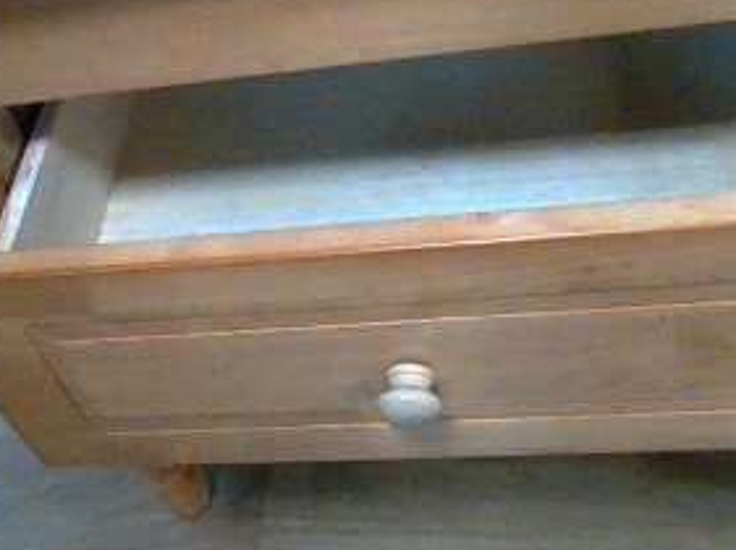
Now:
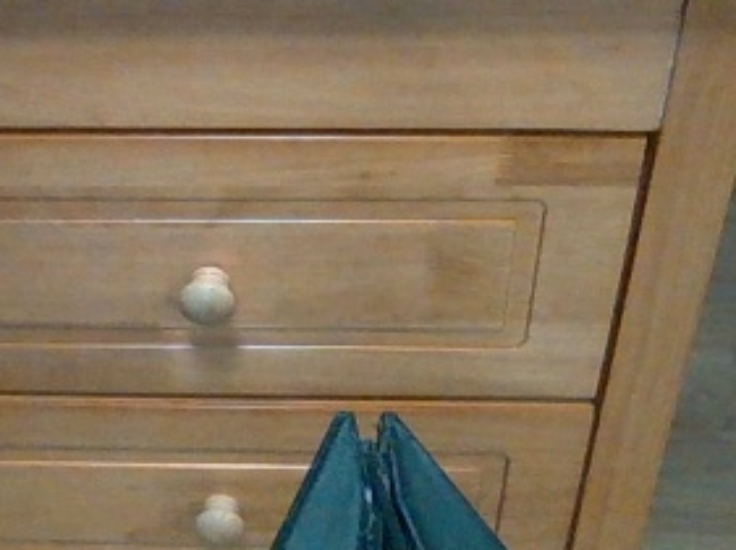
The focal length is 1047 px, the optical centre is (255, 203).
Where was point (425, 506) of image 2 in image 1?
on the gripper
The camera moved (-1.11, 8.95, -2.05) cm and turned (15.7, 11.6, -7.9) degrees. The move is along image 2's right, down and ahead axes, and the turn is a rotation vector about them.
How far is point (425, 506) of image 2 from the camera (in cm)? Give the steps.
In image 1: it moves with the camera, so can't triangulate
Depth by eye ≈ 8.4 cm
